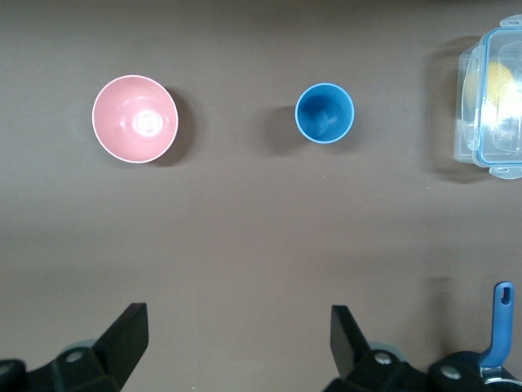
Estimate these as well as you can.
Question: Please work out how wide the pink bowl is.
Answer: 13.2cm

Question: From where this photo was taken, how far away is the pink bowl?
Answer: 52.8cm

